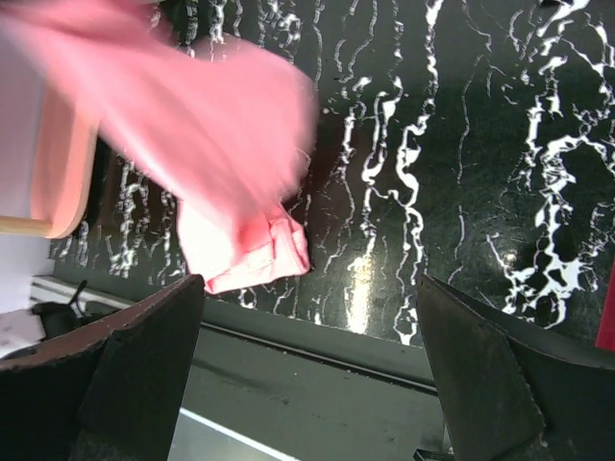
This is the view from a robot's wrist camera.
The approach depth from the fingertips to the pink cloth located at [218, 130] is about 15.6 cm.
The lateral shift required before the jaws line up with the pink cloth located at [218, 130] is 6.6 cm left.
